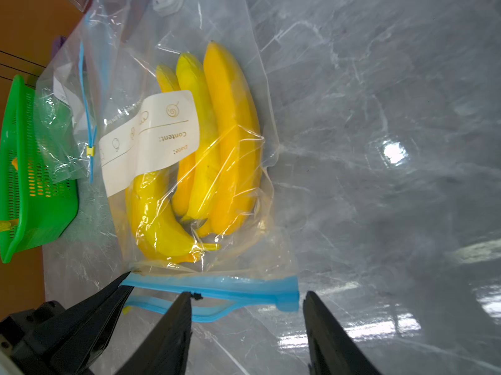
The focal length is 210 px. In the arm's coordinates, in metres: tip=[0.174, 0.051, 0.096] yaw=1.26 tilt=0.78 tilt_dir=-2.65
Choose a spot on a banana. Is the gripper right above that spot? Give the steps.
Banana: at (190, 73)
Spot straight below the gripper: (315, 256)
Offset right in the picture ~ -0.098 m
Offset up in the picture ~ 0.148 m
Picture right, in the arm's axes = (cos(yaw), sin(yaw)) = (cos(1.26), sin(1.26)) = (0.306, 0.952)
Picture up, in the arm's axes = (-sin(yaw), cos(yaw)) = (-0.952, 0.306)
Move = offset right * picture right + offset up * picture up = -0.098 * (0.306, 0.952) + 0.148 * (-0.952, 0.306) = (-0.171, -0.048) m
Goal = tip + move = (0.174, 0.051) + (-0.171, -0.048) = (0.003, 0.003) m
Length of the move = sqrt((-0.171)**2 + (-0.048)**2) = 0.178 m
Lined up (within 0.02 m)? 0.178 >= 0.02, so no
